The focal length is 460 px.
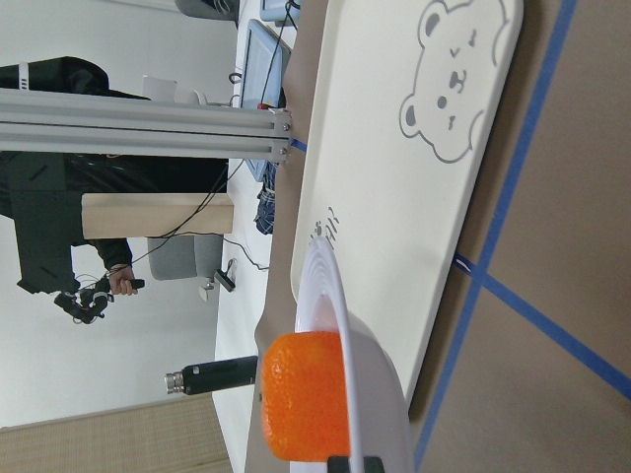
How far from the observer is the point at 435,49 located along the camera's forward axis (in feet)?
1.147

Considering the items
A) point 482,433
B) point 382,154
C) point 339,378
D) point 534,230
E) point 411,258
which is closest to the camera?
point 339,378

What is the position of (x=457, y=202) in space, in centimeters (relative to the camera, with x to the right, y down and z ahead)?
(9.8, -2.3, 31.7)

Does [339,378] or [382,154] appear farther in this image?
[382,154]

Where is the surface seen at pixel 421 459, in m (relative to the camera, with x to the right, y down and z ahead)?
(0.089, 0.192, 0.388)

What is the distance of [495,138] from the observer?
302 millimetres

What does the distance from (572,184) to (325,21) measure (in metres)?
0.336

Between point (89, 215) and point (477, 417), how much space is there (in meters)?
1.127

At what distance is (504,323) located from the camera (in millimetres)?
302

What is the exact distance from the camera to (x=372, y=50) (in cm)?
43.0

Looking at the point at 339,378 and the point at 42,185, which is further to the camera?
the point at 42,185

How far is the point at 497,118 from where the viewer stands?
30.0cm

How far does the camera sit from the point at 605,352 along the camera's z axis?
0.241 m

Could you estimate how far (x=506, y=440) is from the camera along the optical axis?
0.997 feet

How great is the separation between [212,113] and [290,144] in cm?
10.9

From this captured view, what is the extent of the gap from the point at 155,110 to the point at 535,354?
0.473 metres

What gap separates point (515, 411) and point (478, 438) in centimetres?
4.6

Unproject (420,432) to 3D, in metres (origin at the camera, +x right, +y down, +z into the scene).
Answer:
(0.088, 0.168, 0.388)

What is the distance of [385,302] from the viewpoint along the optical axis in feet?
1.390

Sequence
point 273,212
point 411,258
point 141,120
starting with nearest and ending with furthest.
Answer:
point 411,258
point 141,120
point 273,212

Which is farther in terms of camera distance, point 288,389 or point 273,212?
point 273,212

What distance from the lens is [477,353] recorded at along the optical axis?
0.325 m

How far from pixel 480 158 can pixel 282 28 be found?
27.50 inches
